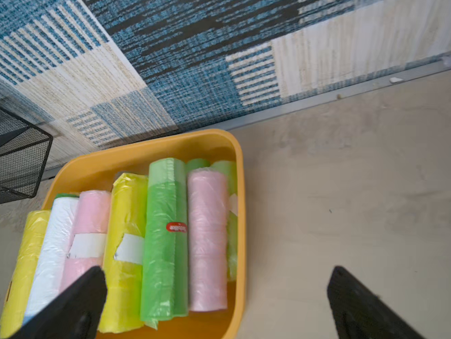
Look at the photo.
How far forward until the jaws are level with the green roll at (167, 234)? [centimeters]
10.8 cm

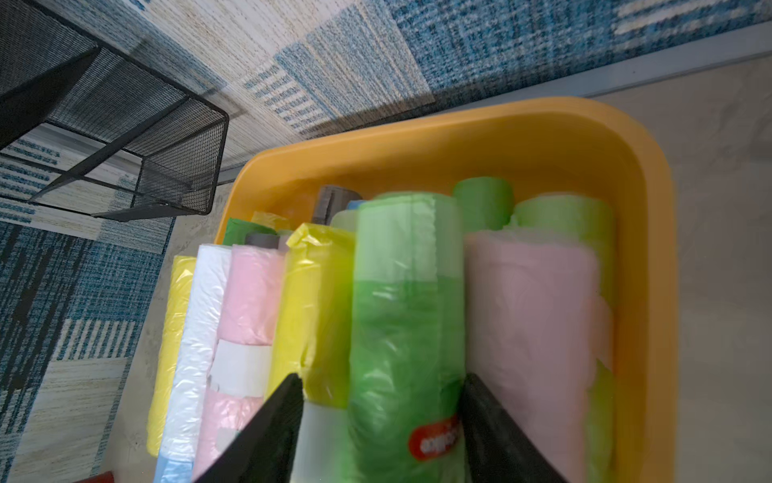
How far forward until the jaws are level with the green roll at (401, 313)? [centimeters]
1.1 cm

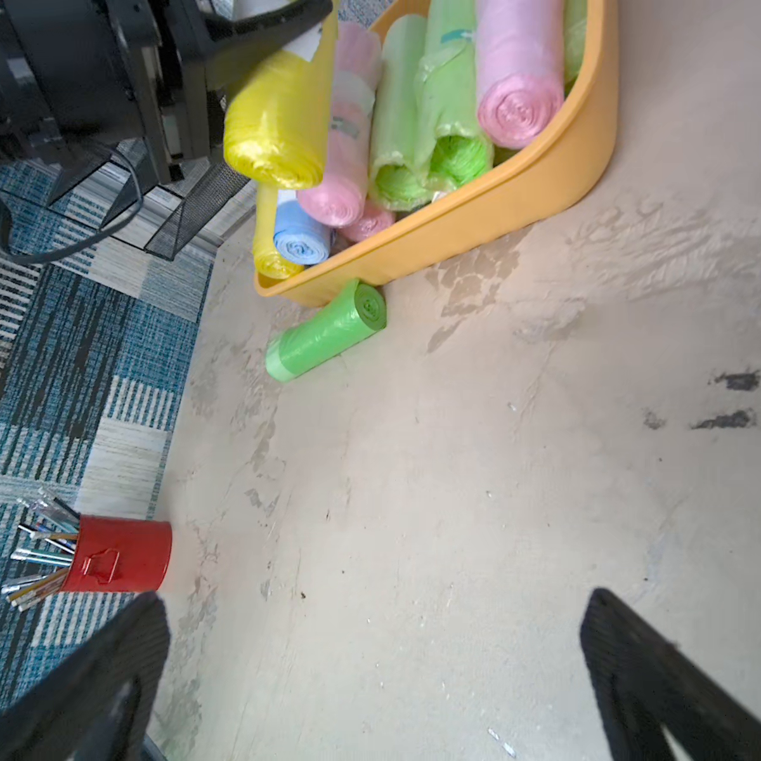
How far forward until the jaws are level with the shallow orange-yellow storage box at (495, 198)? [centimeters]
21.6 cm

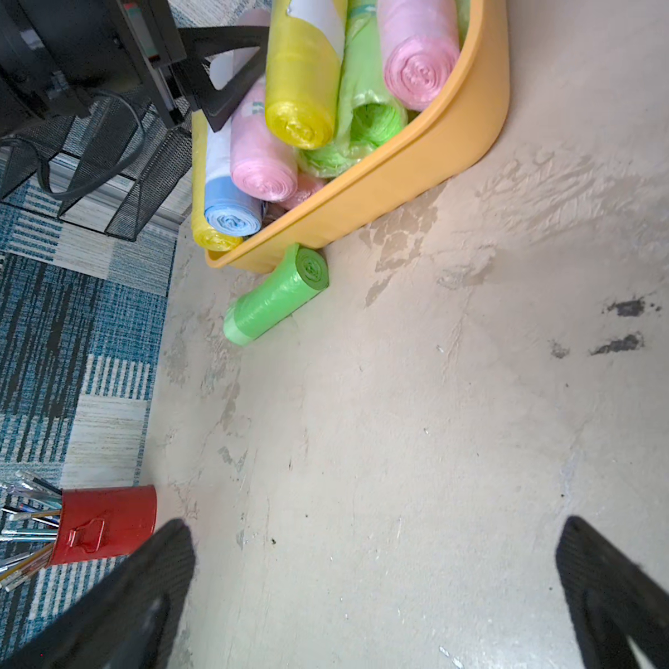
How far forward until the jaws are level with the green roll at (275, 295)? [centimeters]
28.7 cm

